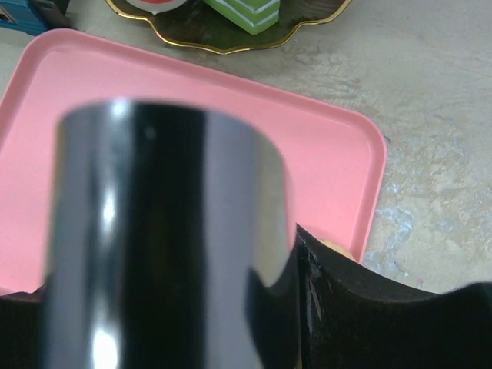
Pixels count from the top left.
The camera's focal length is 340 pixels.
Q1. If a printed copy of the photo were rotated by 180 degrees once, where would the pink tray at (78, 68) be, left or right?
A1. right

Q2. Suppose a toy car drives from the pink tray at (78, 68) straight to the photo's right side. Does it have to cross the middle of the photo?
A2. yes

